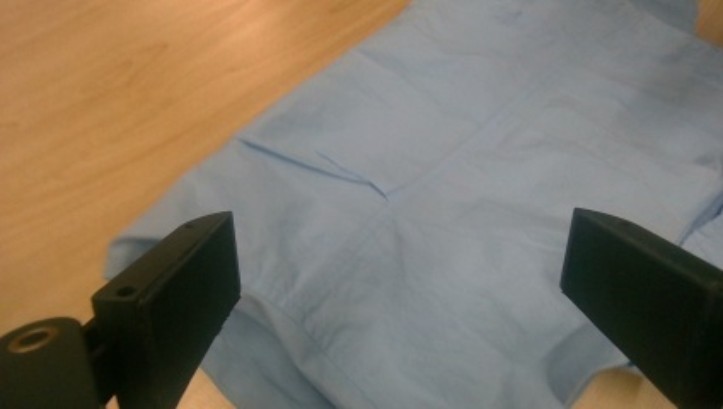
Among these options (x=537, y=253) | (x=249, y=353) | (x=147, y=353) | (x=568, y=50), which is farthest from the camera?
(x=568, y=50)

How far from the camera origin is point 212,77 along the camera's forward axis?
0.241m

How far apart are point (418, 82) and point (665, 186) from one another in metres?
0.157

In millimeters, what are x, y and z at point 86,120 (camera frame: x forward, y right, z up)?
(220, -166, 51)

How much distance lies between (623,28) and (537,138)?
134 millimetres

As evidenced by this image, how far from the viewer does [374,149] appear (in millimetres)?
218

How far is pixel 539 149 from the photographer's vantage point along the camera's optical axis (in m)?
0.229

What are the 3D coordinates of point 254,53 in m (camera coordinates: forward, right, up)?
(0.253, -0.074, 0.104)

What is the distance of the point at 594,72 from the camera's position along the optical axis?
261mm

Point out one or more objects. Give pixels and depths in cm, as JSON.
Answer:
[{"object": "shirt", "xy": [444, 195], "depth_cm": 21.1}]

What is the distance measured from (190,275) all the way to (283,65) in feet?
0.683

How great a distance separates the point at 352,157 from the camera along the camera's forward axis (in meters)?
0.214

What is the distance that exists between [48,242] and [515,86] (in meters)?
0.287

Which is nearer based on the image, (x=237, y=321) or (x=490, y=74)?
(x=237, y=321)

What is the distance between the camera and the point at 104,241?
0.187m

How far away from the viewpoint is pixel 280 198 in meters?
0.195

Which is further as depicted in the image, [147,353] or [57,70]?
[57,70]

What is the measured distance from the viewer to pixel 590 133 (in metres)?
0.237
